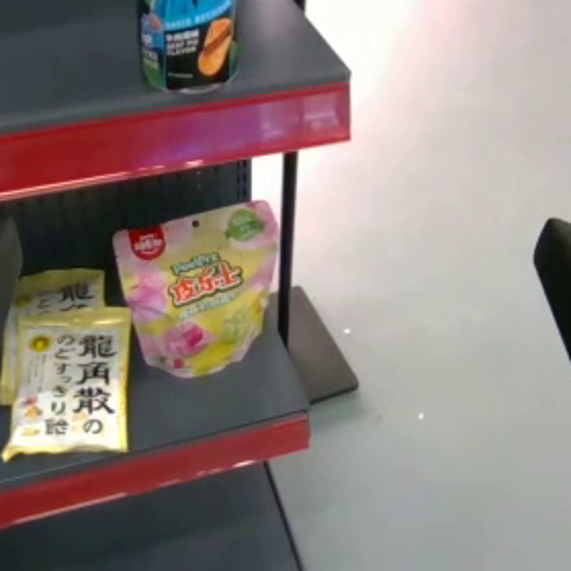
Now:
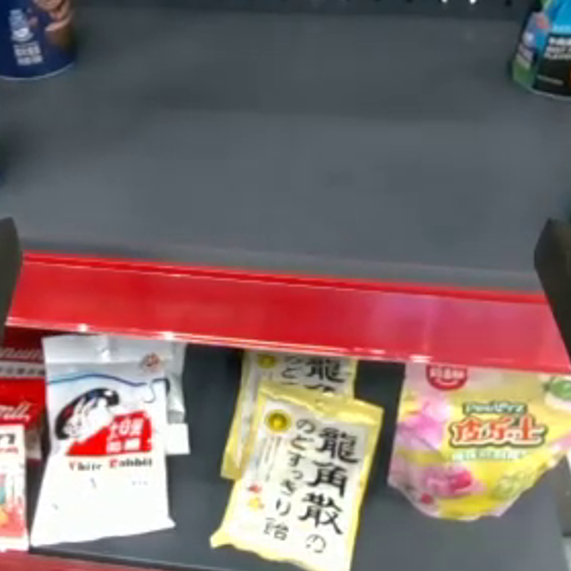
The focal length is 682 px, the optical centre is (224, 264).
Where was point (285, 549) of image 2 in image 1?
[67, 440]
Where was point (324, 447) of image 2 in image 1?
[85, 351]
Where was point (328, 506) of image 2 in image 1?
[97, 395]
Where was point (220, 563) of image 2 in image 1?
[14, 473]
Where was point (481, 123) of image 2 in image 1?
[85, 21]
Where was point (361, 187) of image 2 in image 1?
out of view
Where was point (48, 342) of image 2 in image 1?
out of view
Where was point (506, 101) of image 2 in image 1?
[105, 3]
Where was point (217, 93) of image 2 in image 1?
out of view
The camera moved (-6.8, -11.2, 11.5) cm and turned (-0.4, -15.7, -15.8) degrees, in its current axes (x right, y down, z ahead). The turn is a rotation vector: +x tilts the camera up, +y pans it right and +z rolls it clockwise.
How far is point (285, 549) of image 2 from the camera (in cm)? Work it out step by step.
Same point in image 1: (67, 440)
Lens distortion: small
With the camera's turn undone = (67, 440) rotated by (0.4, 15.7, 15.8) degrees = (215, 407)
Disparity in y = 407 - 549 = -142 px
Pixels from centre = 407 - 264 = 143 px
Depth = (focal length * move down - pixels from centre * move ahead) / disparity = (682 * (-11.2) - 143 * 11.5) / (-142) = (-7638.4 - 1644.5) / (-142) = -9282.9 / (-142) = 65.4 cm
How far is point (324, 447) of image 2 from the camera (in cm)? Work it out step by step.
Same point in image 1: (85, 351)
Lens distortion: small
With the camera's turn undone = (85, 351) rotated by (0.4, 15.7, 15.8) degrees = (254, 330)
Disparity in y = 330 - 447 = -117 px
Pixels from centre = 330 - 264 = 66 px
Depth = (focal length * move down - pixels from centre * move ahead) / disparity = (682 * (-11.2) - 66 * 11.5) / (-117) = (-7638.4 - 759) / (-117) = -8397.4 / (-117) = 71.8 cm
